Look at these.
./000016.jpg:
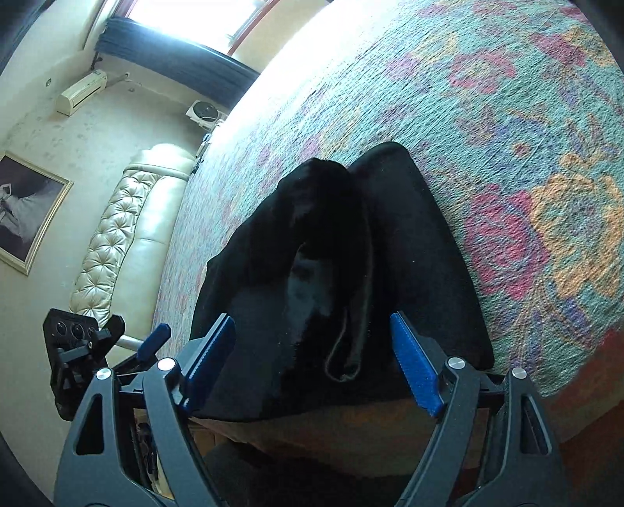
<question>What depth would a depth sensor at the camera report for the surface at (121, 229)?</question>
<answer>Somewhere near 1239 mm.</answer>
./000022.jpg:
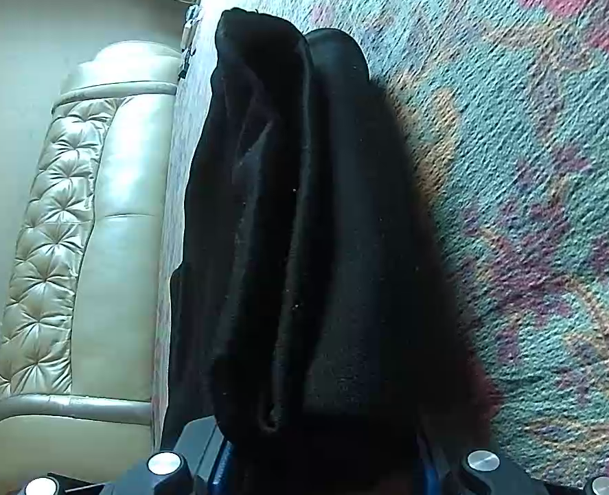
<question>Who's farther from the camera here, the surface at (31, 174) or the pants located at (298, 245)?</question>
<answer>Looks like the surface at (31, 174).</answer>
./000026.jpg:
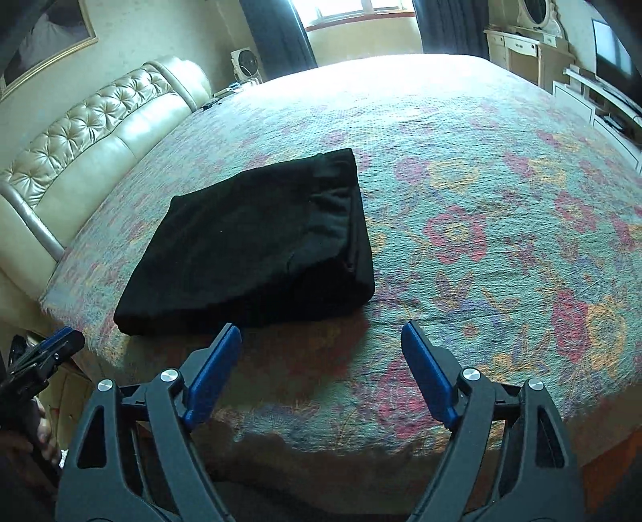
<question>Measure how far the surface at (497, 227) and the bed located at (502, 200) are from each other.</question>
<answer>Straight line: 50 mm.</answer>
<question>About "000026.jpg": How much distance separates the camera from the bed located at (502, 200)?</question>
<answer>Estimated at 242 mm.</answer>
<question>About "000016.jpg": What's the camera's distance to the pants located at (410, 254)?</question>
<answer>The depth is 157 mm.</answer>
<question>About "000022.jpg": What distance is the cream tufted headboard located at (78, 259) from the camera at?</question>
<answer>Looks like 1326 mm.</answer>
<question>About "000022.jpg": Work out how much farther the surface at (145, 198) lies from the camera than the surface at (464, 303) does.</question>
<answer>Estimated 1323 mm.</answer>
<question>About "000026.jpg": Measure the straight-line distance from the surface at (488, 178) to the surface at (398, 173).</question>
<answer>Approximately 131 mm.</answer>
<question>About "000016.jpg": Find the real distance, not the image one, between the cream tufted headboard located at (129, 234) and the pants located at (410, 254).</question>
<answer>Roughly 1678 mm.</answer>
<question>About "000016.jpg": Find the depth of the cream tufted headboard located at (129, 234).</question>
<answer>It's 1250 mm away.</answer>
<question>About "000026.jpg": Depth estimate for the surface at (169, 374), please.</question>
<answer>71 mm, roughly.</answer>
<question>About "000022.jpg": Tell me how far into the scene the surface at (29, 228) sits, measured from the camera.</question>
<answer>I'd estimate 1377 mm.</answer>
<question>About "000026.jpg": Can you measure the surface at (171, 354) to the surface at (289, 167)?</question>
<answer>Best guess: 257 mm.</answer>
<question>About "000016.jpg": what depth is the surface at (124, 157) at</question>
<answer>That's 1635 mm.</answer>
